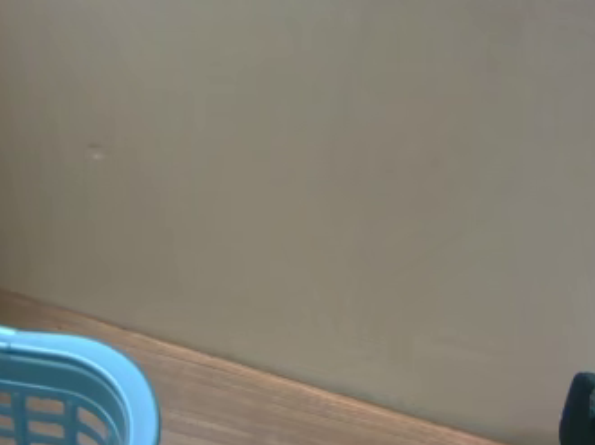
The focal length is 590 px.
In this picture, how far from the camera is the blue basket @ (83,379)? Write numbers in words. Thirty-six centimetres
In which lateral direction, left or right, does the blue basket @ (83,379) sit relative to the gripper? Left
